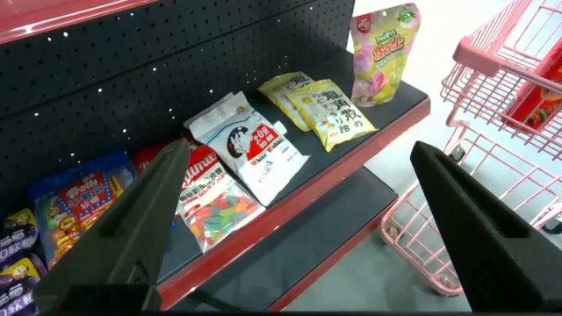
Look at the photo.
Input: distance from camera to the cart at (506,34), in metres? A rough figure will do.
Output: The cart at (506,34) sits 0.65 m from the camera.
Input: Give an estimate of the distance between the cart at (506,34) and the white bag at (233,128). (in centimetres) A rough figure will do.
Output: The cart at (506,34) and the white bag at (233,128) are 67 cm apart.
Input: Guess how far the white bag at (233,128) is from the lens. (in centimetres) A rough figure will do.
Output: The distance from the camera to the white bag at (233,128) is 56 cm.
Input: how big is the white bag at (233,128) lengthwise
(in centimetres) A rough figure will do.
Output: A ruler laid along the white bag at (233,128) would read about 21 cm.
